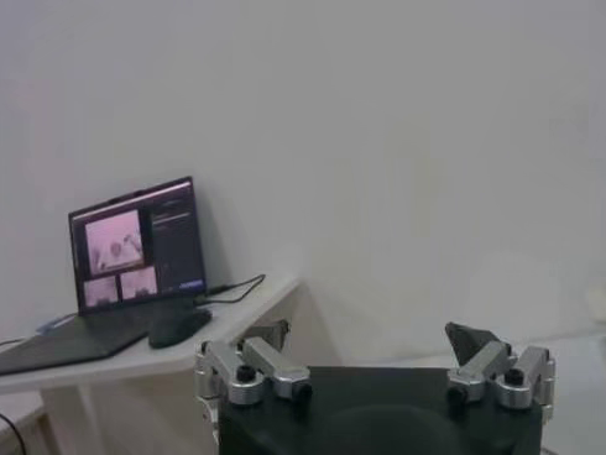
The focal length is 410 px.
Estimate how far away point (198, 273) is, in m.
0.846
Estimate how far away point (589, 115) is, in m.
0.654
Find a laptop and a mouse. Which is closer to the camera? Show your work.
Laptop: at (135, 236), depth ≈ 89.8 cm
Mouse: at (176, 325), depth ≈ 59.2 cm
Comparison: 59.2 < 89.8
Closer to the camera: mouse
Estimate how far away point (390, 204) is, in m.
0.766
